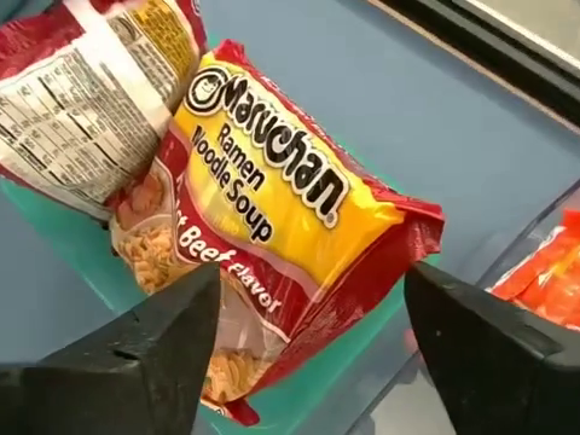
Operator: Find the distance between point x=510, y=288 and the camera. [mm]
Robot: It's 195 mm away.
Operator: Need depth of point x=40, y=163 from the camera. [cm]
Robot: It's about 14.4 cm away.
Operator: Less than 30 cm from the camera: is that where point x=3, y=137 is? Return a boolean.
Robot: True
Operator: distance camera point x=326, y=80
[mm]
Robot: Estimated at 264 mm.
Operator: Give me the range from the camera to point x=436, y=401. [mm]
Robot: Point x=436, y=401 sits about 214 mm away.
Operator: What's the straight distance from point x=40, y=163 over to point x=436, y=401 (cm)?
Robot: Looks like 22.0 cm.
